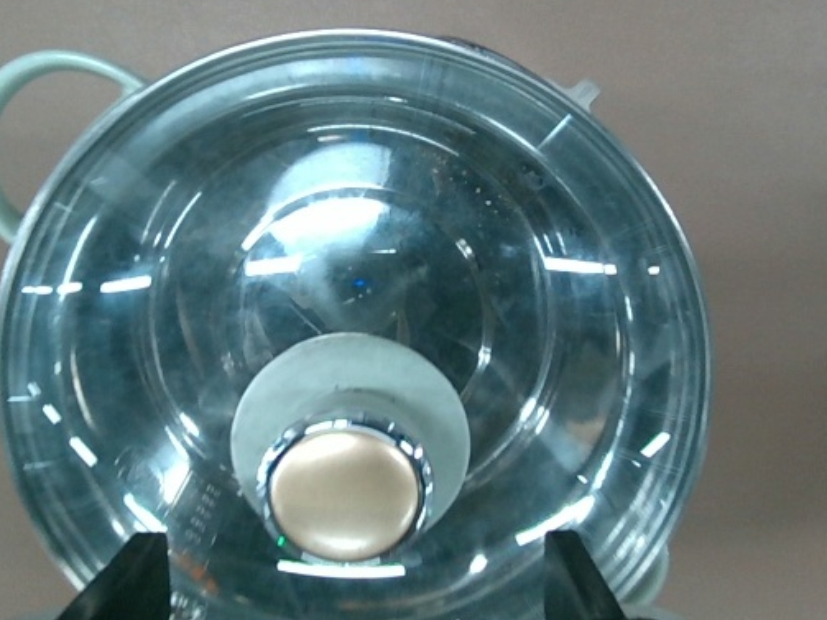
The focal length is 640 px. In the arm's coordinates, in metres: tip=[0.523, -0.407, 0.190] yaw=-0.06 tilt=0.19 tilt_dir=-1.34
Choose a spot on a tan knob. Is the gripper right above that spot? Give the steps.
Tan knob: at (346, 492)
Spot straight below the gripper: (358, 541)
Offset right in the picture ≈ -0.003 m
Offset up in the picture ≈ 0.013 m
Picture right, in the arm's axes = (cos(yaw), sin(yaw)) = (cos(-0.06), sin(-0.06)) = (0.998, -0.060)
Picture up, in the arm's axes = (-sin(yaw), cos(yaw)) = (0.060, 0.998)
Move = offset right · picture right + offset up · picture up = -0.003 · (0.998, -0.060) + 0.013 · (0.060, 0.998) = (-0.002, 0.013) m
Target = tip + move = (0.523, -0.407) + (-0.002, 0.013) = (0.521, -0.394) m
Length of the move = √((-0.002)² + 0.013²) = 0.013 m
Lined up (within 0.02 m)? 0.013 < 0.02, so yes
